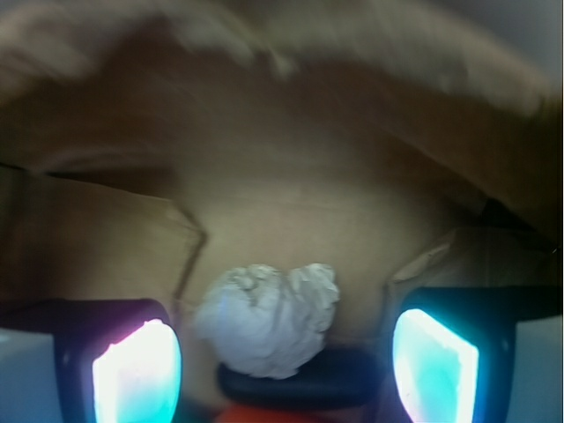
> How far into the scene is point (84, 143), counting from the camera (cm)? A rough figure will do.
~13 cm
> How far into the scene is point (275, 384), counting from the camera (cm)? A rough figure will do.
~12 cm
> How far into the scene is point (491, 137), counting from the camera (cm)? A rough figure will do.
~7 cm
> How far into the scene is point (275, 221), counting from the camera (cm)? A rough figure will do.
~15 cm
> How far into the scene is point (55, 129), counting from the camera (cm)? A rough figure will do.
~11 cm
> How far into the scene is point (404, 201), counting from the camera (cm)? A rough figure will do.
~14 cm
